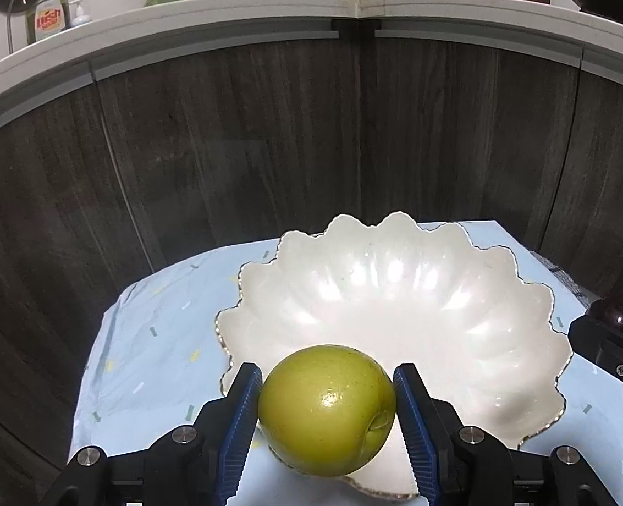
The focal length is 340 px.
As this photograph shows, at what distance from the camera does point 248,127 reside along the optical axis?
0.477m

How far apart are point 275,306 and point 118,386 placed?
6.96 inches

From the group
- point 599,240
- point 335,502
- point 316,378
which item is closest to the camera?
point 316,378

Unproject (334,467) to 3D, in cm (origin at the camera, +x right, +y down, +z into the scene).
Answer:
(0.7, 6.7, 9.1)

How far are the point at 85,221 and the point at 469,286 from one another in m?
0.463

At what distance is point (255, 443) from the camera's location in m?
0.230

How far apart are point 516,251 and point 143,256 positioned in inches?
20.23

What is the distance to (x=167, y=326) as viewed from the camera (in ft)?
1.100

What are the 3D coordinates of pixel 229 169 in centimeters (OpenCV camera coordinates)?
(-12.3, -12.7, 48.6)

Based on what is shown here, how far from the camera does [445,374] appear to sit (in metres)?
0.262

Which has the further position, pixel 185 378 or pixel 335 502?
pixel 185 378

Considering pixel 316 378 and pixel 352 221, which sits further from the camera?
pixel 352 221

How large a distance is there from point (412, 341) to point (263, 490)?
18.6 cm

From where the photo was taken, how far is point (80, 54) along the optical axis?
261 mm

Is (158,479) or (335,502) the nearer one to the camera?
(158,479)

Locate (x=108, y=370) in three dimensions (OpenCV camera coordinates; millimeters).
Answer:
(-209, 114, 283)

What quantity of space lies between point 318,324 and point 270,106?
1.138 feet

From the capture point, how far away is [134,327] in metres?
0.334

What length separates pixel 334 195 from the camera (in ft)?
2.180

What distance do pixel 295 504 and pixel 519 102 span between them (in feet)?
1.709

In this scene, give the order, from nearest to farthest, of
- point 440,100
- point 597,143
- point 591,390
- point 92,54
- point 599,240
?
point 591,390
point 92,54
point 597,143
point 599,240
point 440,100

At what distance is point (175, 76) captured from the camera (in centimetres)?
37.0

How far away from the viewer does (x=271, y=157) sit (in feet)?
1.739
